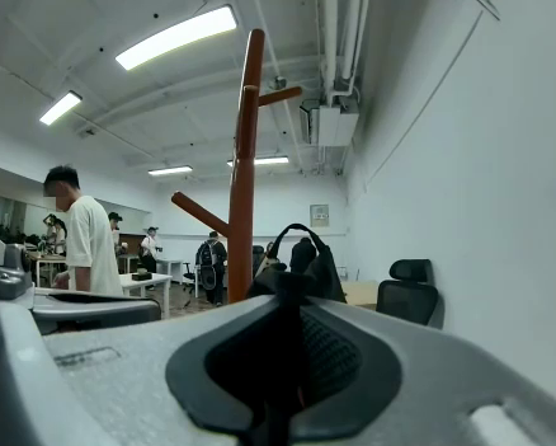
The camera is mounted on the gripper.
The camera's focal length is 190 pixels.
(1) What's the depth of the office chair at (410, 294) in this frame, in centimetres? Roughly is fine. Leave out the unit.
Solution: 111
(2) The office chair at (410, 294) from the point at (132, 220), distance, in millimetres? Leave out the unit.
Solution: 6488
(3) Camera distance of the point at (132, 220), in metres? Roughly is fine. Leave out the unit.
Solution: 4.98
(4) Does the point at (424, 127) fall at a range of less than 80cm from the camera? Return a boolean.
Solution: false
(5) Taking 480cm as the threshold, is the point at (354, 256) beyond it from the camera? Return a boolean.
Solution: false
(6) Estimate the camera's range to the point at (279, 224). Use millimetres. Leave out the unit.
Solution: 5006
